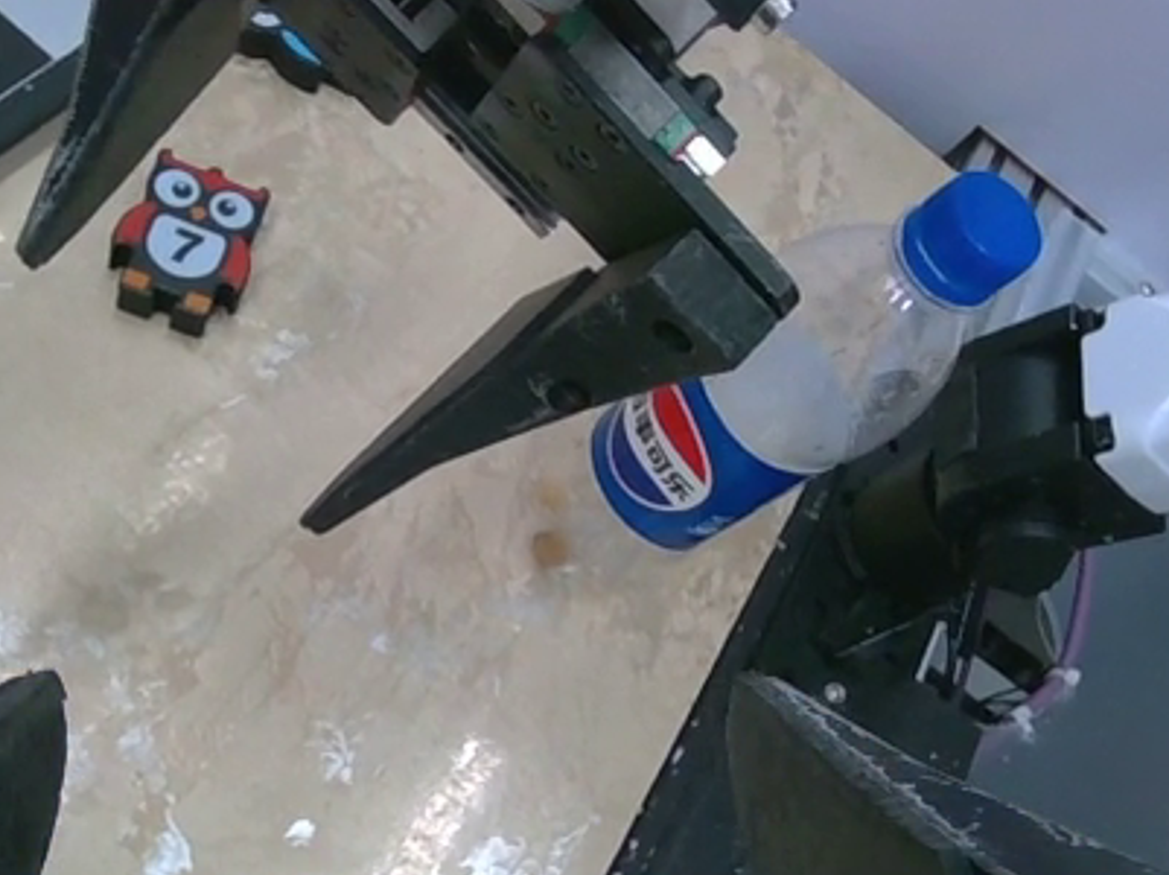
The horizontal direction the blue cap at (x=972, y=237) must move in the image to reach the blue-and-white label is left.
Vertical direction in the photo, the blue-and-white label to the blue cap at (x=972, y=237): up.
